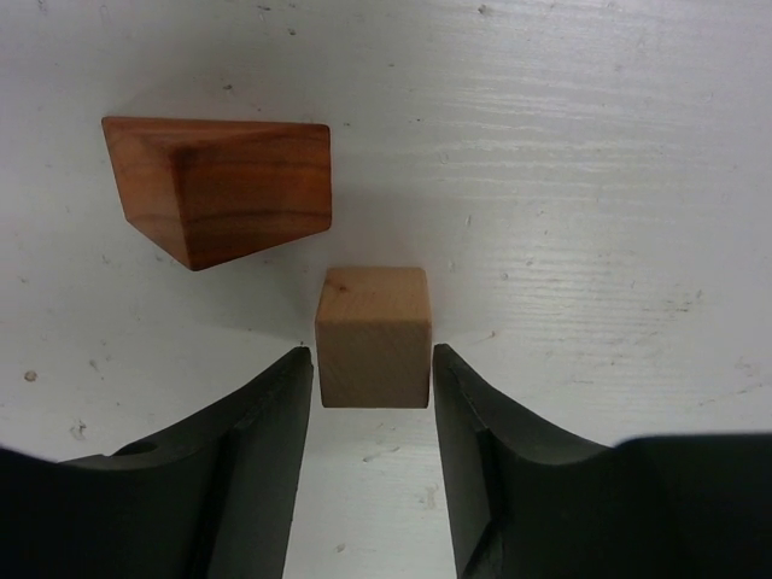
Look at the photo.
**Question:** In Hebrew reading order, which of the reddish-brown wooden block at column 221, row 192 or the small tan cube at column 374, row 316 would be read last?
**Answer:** The reddish-brown wooden block.

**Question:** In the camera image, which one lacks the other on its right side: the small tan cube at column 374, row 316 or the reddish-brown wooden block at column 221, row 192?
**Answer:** The small tan cube.

